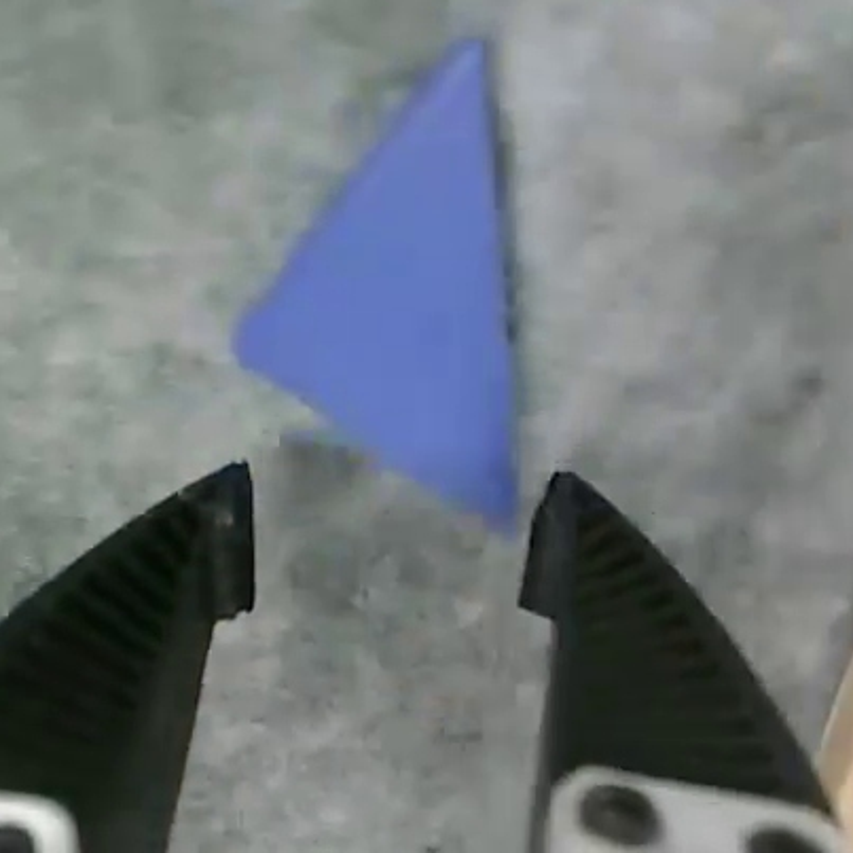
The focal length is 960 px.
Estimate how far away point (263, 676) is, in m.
0.156
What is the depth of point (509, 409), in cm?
12.5
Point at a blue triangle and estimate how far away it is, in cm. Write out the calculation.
Pixel: (382, 318)
Opposite edges: (257, 302), (504, 284)
Span in the image = sqrt((504 - 257)**2 + (302 - 284)**2) = 248 px
Real span ~ 3.1 cm
Distance = focal length * real span / span in the image = 960 * 3.1 / 248 = 12.0 cm
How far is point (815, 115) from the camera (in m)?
0.116
